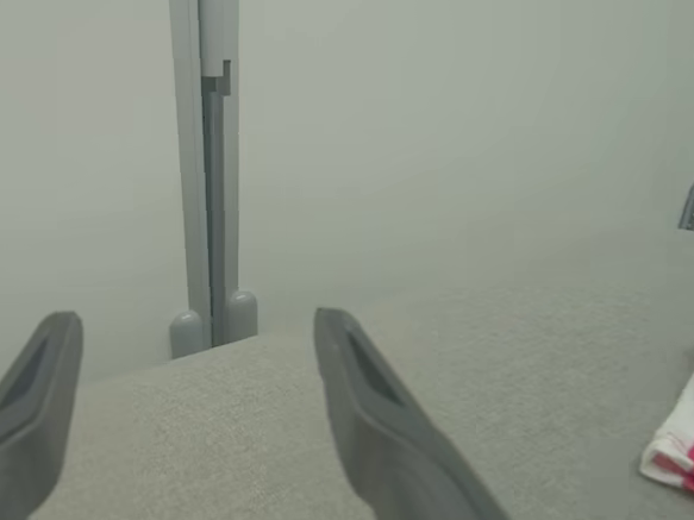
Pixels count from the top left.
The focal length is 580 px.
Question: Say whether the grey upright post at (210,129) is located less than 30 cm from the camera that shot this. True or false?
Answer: False.

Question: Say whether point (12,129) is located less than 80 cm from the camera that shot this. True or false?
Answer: True.

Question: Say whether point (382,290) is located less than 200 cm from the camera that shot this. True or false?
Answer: True.

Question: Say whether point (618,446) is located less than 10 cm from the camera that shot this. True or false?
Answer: False.

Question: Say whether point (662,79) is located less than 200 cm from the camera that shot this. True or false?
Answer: True.

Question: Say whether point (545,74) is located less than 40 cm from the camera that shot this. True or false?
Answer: False.

